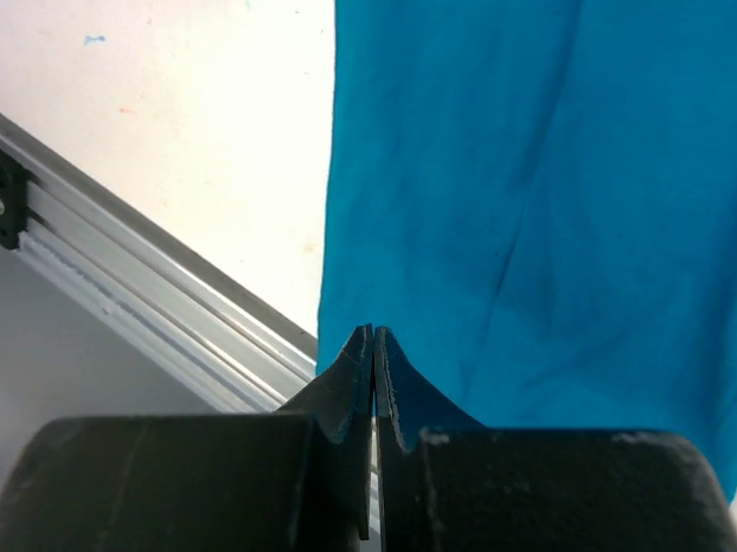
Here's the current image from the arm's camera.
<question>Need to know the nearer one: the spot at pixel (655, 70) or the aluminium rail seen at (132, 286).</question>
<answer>spot at pixel (655, 70)</answer>
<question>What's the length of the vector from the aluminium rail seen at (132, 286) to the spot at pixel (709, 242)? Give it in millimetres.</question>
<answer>318</answer>
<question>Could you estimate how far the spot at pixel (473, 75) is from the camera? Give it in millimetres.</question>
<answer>170</answer>
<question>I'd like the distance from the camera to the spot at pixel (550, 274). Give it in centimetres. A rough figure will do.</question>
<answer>18</answer>
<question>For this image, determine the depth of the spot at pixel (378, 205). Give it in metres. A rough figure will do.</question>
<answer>0.20</answer>
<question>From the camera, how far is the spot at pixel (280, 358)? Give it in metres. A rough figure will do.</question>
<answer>0.28</answer>
